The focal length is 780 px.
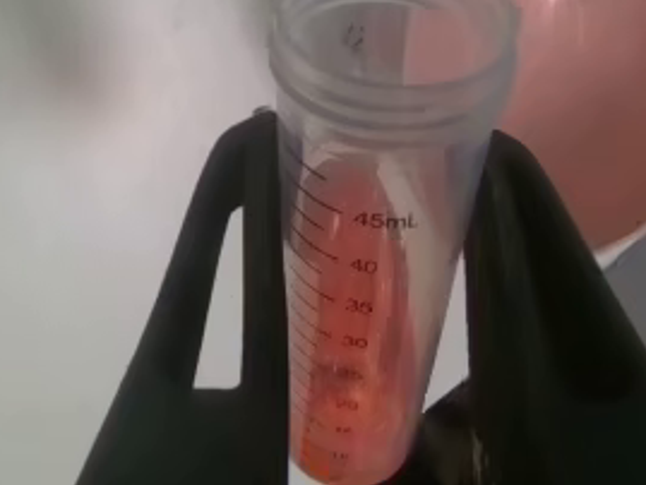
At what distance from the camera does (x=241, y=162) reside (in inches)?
4.60

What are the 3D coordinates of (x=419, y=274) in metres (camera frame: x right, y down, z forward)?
(0.014, 0.005, 0.119)

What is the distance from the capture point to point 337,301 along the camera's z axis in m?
0.122

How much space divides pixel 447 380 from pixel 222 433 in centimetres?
31.2

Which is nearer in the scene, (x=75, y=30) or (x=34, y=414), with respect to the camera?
(x=75, y=30)

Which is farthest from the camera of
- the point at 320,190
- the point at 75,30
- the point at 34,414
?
the point at 34,414

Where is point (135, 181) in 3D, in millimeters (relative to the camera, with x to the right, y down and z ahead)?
(-63, -21, 262)

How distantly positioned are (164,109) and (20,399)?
11.6 cm

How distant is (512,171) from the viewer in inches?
4.27

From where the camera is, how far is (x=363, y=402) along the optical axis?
137mm

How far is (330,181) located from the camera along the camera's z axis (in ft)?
0.356

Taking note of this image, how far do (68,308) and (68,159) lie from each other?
0.180 ft

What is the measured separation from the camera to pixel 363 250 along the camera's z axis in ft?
0.376

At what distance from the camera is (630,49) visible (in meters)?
0.293

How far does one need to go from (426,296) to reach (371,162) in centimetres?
2.9

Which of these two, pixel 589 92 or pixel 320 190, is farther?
pixel 589 92

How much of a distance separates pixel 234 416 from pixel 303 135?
4.3 cm

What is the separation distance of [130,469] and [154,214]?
7.99 inches

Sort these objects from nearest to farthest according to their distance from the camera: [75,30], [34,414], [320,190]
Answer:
1. [320,190]
2. [75,30]
3. [34,414]

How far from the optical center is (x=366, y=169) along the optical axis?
0.346 ft

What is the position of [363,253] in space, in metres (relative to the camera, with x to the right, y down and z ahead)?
(0.006, 0.001, 0.115)

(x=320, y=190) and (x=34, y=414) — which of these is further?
(x=34, y=414)

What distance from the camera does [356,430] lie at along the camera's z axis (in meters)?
0.142
